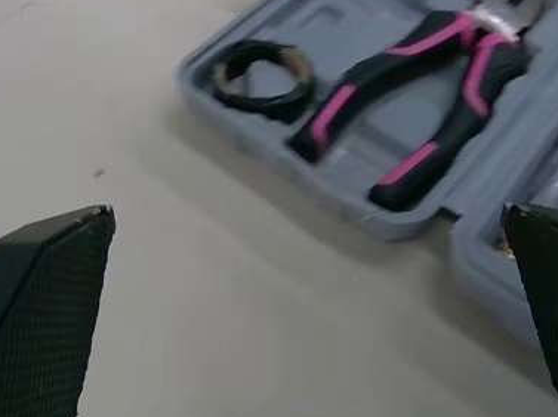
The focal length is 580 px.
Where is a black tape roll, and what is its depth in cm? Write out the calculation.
Pixel: (284, 107)
Edge pixels: (215, 69), (314, 89)
Size in pixels = sqrt((314 - 215)**2 + (89 - 69)**2) = 101 px
Real size ~ 4.2 cm
Depth = focal length * real size / size in pixels = 580 * 4.2 / 101 = 24.1 cm
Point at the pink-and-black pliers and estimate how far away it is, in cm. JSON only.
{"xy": [489, 30], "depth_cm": 24.9}
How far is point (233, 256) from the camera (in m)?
0.207
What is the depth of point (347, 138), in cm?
22.7
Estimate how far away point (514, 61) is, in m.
0.237
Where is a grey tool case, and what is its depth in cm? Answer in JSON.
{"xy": [341, 8], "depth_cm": 27.2}
